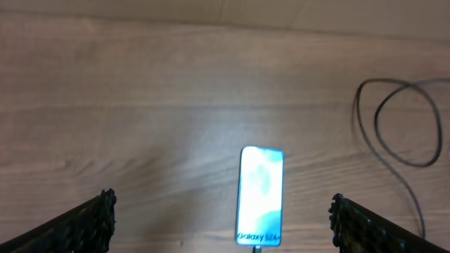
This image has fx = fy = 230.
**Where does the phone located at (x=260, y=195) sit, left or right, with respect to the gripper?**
right

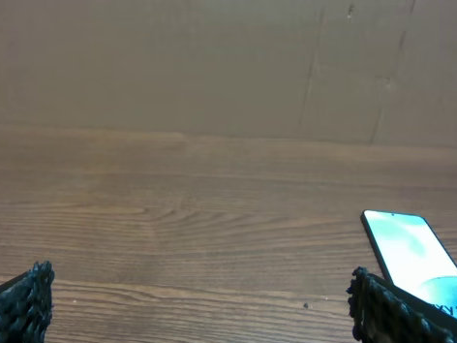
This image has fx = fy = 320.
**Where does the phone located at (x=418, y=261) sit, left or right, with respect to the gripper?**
right

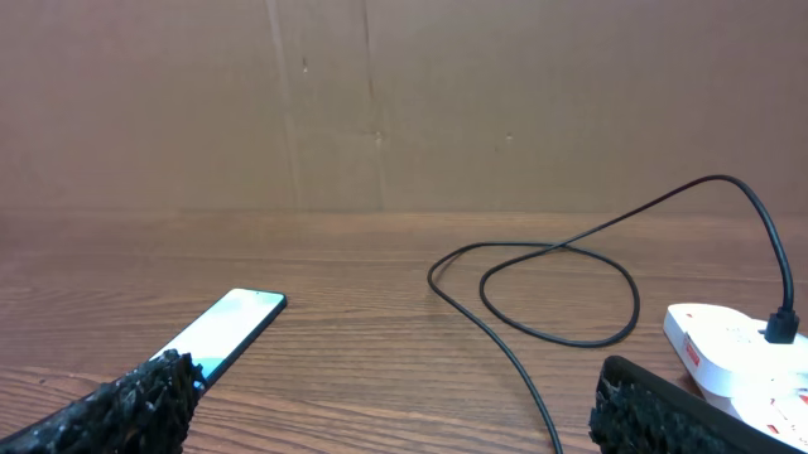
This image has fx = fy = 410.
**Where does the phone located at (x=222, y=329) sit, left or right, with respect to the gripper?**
left

